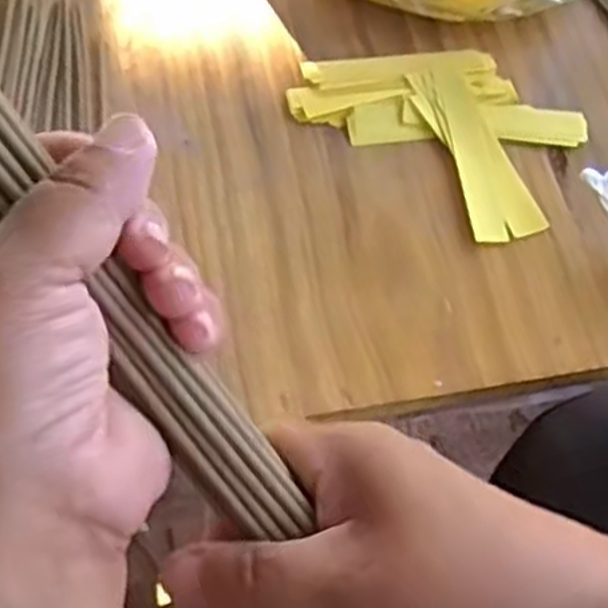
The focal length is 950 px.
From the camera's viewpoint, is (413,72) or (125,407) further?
(413,72)

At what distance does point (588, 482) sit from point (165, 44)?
37.9 cm

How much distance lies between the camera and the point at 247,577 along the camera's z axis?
246 millimetres

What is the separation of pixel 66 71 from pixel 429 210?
0.788ft

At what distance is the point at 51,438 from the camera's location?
223 millimetres

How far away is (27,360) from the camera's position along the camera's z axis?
0.729ft

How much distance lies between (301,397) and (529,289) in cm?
13.6

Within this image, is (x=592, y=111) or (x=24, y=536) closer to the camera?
(x=24, y=536)

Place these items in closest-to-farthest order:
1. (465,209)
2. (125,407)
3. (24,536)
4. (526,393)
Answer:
(24,536), (125,407), (526,393), (465,209)

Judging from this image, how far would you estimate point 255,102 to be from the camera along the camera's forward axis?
1.921ft

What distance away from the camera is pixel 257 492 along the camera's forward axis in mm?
257

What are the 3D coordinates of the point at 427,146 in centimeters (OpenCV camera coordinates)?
(7.4, -9.4, 55.9)

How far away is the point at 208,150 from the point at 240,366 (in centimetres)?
14.9

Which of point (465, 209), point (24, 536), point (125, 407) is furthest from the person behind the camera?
point (465, 209)

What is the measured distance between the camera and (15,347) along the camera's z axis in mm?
221

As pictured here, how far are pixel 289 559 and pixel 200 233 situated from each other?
1.017ft

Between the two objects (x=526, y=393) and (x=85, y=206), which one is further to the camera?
(x=526, y=393)

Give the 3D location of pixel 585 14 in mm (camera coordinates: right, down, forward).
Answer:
(190, -197, 623)

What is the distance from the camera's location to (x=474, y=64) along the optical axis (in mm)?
590

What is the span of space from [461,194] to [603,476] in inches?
7.60

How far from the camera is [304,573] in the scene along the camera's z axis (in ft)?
0.79

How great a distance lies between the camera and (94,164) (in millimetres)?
239

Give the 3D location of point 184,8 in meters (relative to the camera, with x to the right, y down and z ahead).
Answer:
(-0.077, -0.192, 0.627)
